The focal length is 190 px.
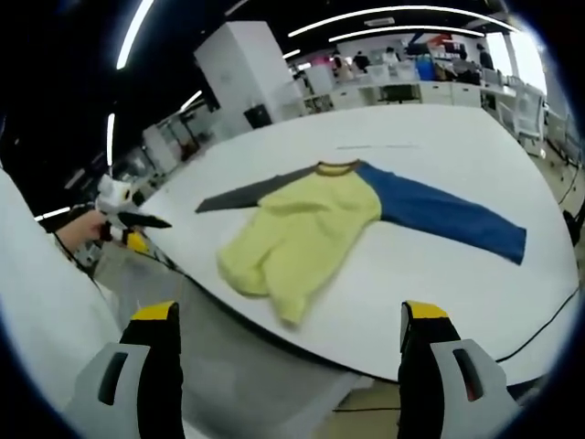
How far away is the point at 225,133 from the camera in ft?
8.109

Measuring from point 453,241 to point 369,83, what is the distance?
2428mm

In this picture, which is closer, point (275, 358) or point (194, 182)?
point (275, 358)

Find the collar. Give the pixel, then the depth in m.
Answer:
(339, 166), 0.510 m

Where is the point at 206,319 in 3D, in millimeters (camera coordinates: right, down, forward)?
(-157, 188, 310)

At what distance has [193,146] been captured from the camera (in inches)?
225.76

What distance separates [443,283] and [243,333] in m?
0.310

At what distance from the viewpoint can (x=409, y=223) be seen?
289mm

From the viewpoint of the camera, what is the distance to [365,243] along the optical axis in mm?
303

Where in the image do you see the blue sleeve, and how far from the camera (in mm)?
[448, 215], 259 mm

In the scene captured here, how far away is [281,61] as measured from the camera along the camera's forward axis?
263.2cm

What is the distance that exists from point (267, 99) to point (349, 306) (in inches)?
121.88

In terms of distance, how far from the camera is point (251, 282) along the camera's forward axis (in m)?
0.315

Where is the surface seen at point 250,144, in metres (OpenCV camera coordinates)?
(-0.238, -0.472, 1.134)

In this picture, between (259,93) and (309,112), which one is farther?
(309,112)

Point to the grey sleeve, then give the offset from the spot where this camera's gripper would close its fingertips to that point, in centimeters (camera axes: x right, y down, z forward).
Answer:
(251,194), offset (-12.6, -13.6, 46.2)

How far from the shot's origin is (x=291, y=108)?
2.919 m

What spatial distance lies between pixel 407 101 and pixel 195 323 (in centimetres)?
356.9

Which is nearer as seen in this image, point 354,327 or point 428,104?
point 354,327

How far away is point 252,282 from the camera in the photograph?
0.316 m
